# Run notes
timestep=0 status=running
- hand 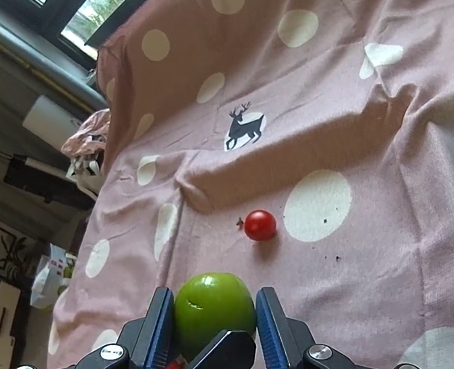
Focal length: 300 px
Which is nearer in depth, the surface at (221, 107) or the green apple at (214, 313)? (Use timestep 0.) green apple at (214, 313)
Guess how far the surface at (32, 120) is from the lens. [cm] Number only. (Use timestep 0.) 100.1
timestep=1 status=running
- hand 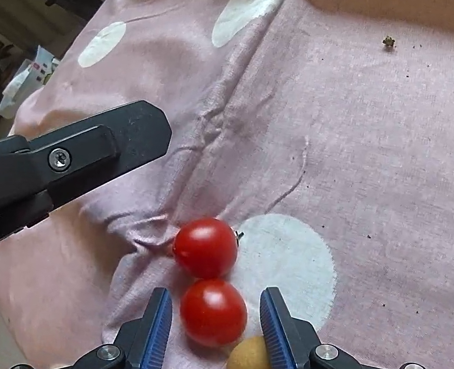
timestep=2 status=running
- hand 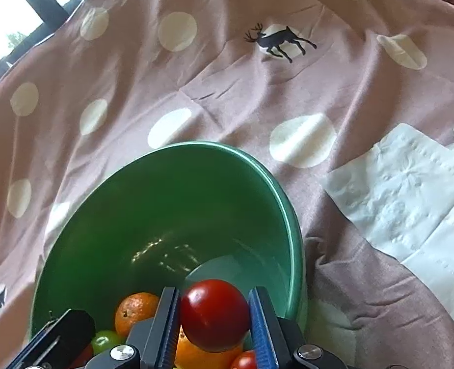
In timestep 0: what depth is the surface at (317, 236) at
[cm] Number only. 24.0
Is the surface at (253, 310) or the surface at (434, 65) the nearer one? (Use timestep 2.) surface at (253, 310)
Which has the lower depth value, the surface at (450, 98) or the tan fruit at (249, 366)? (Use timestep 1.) tan fruit at (249, 366)
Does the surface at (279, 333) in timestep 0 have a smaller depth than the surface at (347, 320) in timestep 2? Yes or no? yes
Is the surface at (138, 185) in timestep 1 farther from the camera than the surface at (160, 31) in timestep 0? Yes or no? no
